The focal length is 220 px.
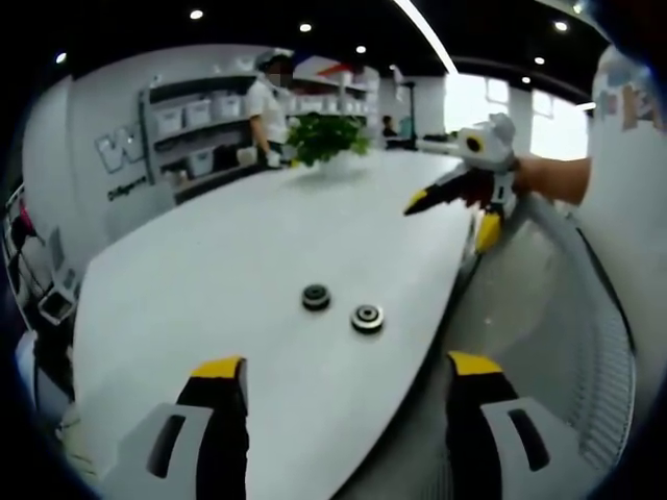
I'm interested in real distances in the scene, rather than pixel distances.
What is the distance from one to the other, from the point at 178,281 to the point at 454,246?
1.958 feet

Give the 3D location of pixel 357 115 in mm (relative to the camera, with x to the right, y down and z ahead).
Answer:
(294, -2502, 3346)

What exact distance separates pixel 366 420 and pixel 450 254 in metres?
0.347

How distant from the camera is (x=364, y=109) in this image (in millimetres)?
3421

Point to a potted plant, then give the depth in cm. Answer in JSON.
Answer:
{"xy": [324, 134], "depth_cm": 79.5}

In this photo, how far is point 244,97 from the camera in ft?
5.581

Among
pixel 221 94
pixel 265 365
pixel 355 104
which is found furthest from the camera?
pixel 355 104

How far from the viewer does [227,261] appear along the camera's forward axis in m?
0.431

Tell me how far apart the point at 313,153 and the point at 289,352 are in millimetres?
822

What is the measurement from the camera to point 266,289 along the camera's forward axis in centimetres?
35.5

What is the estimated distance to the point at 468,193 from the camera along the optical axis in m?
0.277

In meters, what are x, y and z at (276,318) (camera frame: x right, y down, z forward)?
(-0.093, 0.089, 0.302)

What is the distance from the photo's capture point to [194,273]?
0.401 m

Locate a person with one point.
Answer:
[265,104]

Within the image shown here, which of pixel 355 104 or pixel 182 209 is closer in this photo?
pixel 182 209

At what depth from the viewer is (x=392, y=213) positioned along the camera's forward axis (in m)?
0.589

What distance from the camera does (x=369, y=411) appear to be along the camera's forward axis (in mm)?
187

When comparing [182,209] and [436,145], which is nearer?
[182,209]

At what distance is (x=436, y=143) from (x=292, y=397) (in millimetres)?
3622
